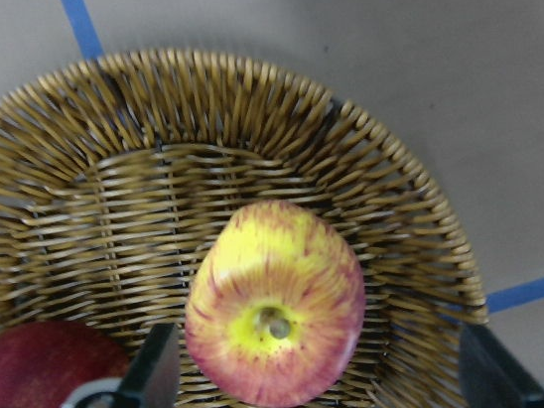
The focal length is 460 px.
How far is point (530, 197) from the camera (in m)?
0.217
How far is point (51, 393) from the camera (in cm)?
16.6
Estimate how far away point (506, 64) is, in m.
0.209
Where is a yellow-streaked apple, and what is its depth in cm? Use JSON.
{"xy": [275, 305], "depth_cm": 15.2}
